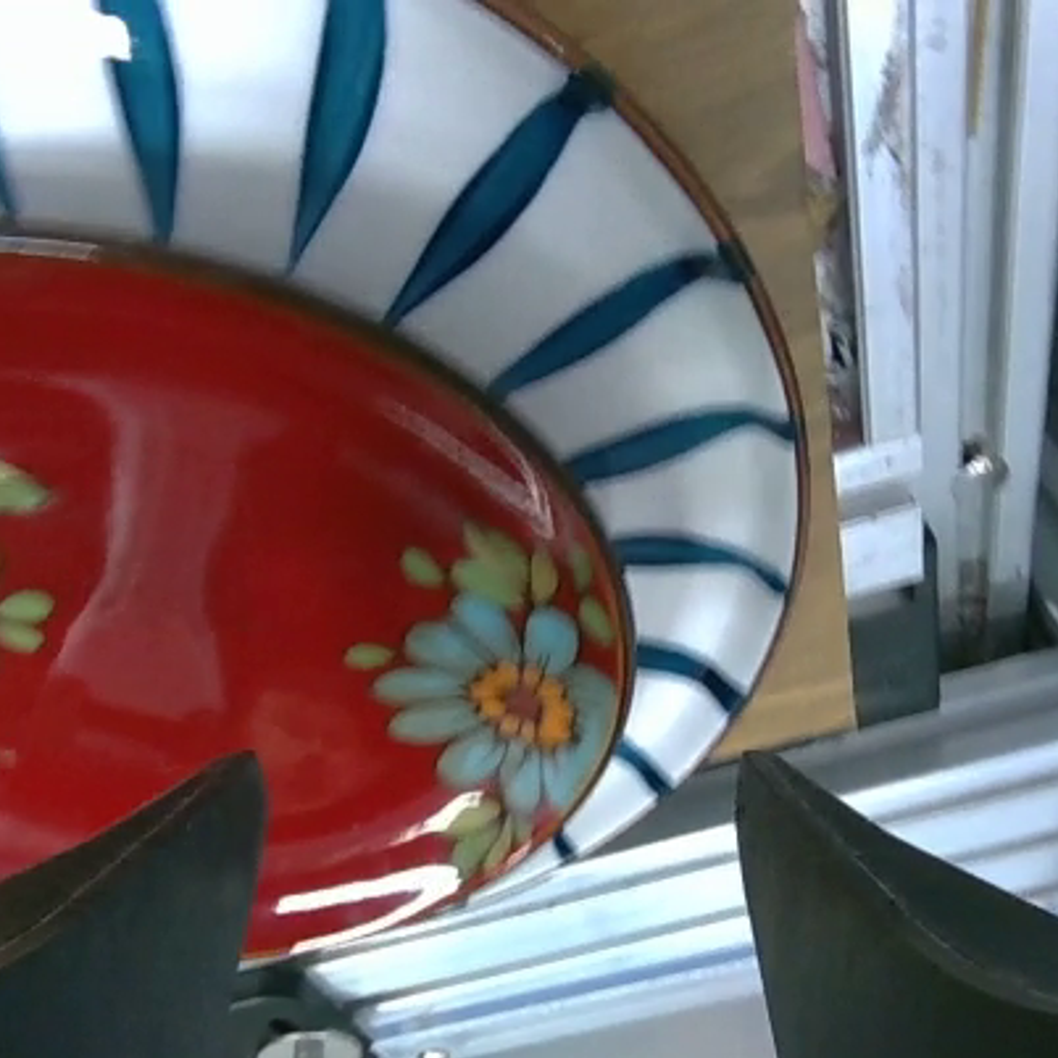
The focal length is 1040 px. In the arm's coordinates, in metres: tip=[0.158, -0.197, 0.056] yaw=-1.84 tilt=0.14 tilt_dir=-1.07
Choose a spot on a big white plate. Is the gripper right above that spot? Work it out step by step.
Big white plate: at (406, 156)
Going straight down, the gripper lands at: (483, 641)
Error right in the image ≈ -0.005 m
Error up in the image ≈ 0.072 m
Image right, in the arm's axes = (cos(yaw), sin(yaw)) = (cos(-1.84), sin(-1.84)) = (-0.266, -0.964)
Image up, in the arm's axes = (-sin(yaw), cos(yaw)) = (0.964, -0.266)
Move = error right · image right + error up · image up = -0.005 · (-0.266, -0.964) + 0.072 · (0.964, -0.266) = (0.071, -0.014) m
New position = tip + move = (0.158, -0.197) + (0.071, -0.014) = (0.229, -0.211) m
Length of the move = √(0.071² + (-0.014)²) = 0.072 m
Lined up (within 0.02 m)? 0.072 ≥ 0.02, so no
